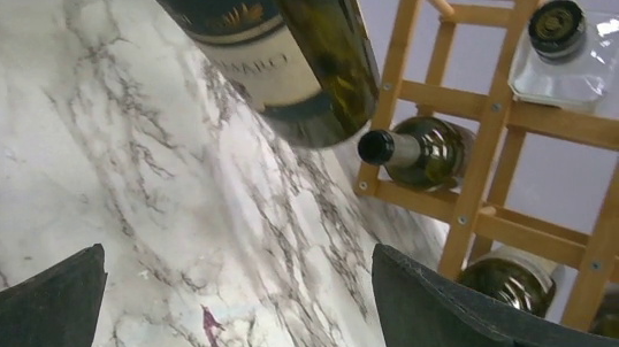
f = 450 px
**If the wooden wine rack @ (x=472, y=215) moves right, does it get farther from the gripper? True or false?**
true

**what side of the olive-green wine bottle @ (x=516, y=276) is the gripper on, horizontally speaking, in this image?**
left

**In the picture, does the path from the wooden wine rack @ (x=472, y=215) to the olive-green wine bottle go down or up?**
down

